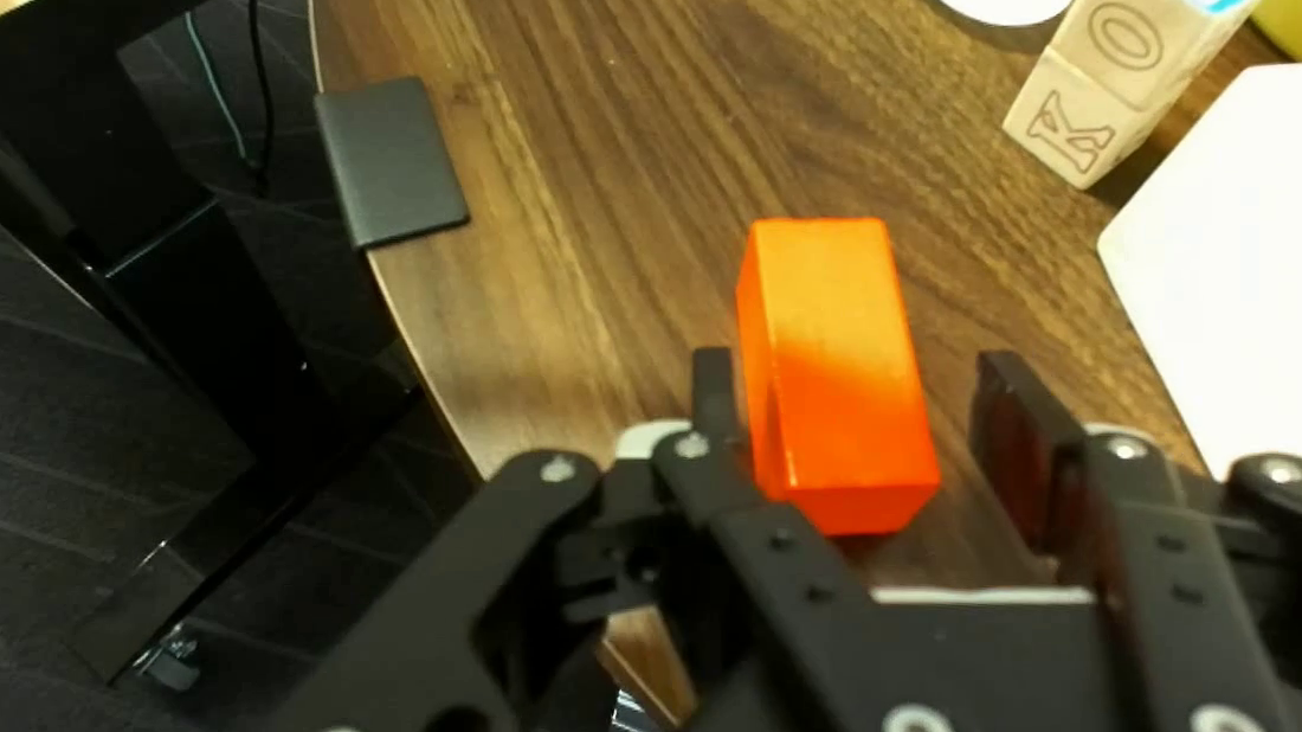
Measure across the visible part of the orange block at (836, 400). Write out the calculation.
Real span ≈ 6.5 cm
Edges: (810, 218), (856, 535)
Apparent span = √((856 - 810)² + (535 - 218)²) = 320 px
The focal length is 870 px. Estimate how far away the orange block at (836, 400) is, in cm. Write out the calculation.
Distance = focal length · real span / apparent span = 870 · 6.5 / 320 = 17.7 cm
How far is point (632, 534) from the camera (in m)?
0.116
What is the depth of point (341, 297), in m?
1.333
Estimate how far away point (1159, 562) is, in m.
0.093
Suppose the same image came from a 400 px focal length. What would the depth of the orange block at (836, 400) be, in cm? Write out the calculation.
Distance = focal length · real span / apparent span = 400 · 6.5 / 320 = 8.1 cm
